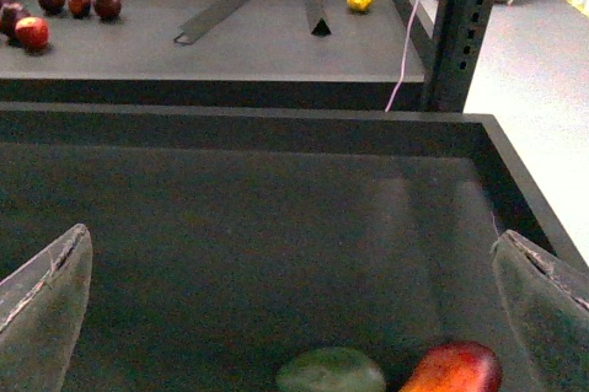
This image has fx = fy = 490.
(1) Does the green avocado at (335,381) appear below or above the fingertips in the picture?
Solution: below
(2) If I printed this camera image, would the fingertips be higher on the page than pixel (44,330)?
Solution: yes
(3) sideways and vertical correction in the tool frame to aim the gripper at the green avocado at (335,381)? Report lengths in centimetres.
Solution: 6.7 cm to the right, then 34.6 cm down
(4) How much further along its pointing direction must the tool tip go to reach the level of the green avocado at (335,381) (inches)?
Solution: 7.7 in
